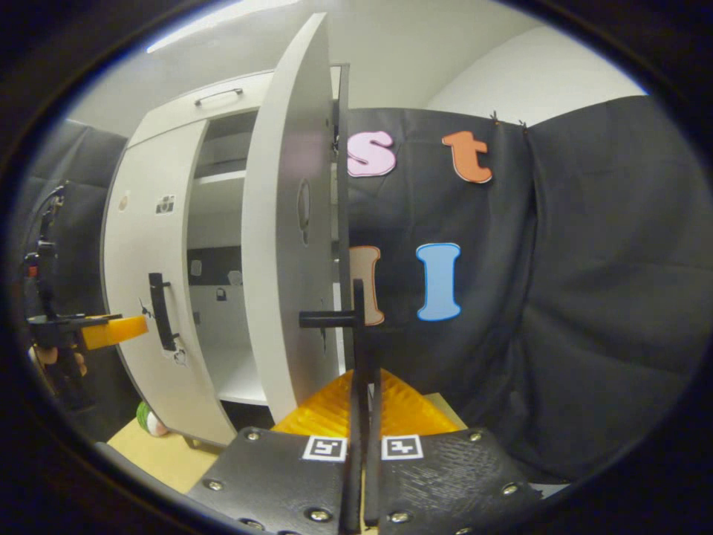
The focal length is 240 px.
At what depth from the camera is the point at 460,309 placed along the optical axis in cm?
76.6

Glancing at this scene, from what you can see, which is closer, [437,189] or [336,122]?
[336,122]

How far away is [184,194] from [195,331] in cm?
26.1

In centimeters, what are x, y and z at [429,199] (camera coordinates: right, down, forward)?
(25.2, -27.1, 77.2)

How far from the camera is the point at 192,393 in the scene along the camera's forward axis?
1.041 ft

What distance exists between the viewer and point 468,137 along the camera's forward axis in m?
0.769

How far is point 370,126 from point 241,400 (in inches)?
41.04

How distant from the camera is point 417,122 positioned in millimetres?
782

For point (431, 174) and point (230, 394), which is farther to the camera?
point (431, 174)

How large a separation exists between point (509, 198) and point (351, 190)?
0.613 meters

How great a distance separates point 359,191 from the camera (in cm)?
77.5

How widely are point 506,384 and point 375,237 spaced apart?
36.55 inches

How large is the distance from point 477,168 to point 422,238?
412 millimetres

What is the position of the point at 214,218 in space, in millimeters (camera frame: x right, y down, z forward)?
(-409, -162, 583)

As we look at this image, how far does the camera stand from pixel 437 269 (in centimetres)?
76.6

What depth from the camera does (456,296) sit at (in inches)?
30.24

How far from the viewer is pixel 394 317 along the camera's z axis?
77.3 centimetres

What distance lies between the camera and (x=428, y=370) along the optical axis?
2.547 feet

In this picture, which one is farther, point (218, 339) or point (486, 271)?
point (486, 271)

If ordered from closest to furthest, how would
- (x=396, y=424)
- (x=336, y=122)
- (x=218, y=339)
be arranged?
(x=396, y=424), (x=336, y=122), (x=218, y=339)

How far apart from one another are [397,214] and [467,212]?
0.850ft

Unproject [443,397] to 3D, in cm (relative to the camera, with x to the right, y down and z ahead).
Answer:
(34.4, 59.6, 78.7)

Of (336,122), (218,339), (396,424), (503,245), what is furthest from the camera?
(503,245)
